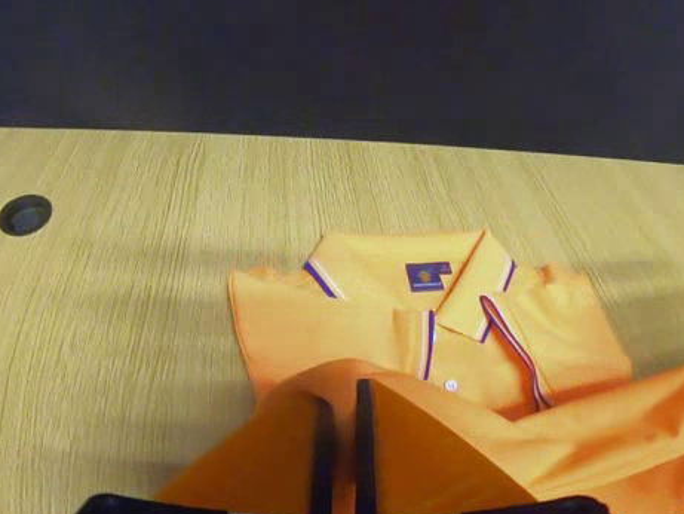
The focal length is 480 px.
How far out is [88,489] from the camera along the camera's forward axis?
0.233 m

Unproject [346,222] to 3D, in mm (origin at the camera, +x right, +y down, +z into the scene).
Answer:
(4, -35, 425)

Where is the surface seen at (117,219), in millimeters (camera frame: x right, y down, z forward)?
(-201, -33, 392)

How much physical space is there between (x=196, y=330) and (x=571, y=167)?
1.549 ft

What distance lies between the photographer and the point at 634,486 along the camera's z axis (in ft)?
0.813

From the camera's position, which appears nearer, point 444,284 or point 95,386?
point 95,386

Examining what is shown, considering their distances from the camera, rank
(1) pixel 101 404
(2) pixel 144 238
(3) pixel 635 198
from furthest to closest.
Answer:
(3) pixel 635 198 → (2) pixel 144 238 → (1) pixel 101 404

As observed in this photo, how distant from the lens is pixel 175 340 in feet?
1.055

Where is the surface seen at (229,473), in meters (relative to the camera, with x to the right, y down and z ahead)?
(-0.026, 0.058, 0.098)

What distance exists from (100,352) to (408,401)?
253 millimetres

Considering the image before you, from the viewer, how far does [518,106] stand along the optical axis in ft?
1.484

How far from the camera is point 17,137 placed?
1.444 feet

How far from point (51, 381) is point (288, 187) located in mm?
289

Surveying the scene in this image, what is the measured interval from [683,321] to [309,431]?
0.418m

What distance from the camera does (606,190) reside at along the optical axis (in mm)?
503

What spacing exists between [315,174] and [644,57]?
0.384m

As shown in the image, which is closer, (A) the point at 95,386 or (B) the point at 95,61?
(A) the point at 95,386

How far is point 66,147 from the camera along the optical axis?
0.442 m

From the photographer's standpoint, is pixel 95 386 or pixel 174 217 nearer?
pixel 95 386

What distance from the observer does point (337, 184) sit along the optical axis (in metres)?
0.457

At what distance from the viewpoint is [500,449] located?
20.4cm

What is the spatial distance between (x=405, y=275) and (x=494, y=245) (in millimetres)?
95

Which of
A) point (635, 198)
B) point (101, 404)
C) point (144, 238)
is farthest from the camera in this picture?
point (635, 198)
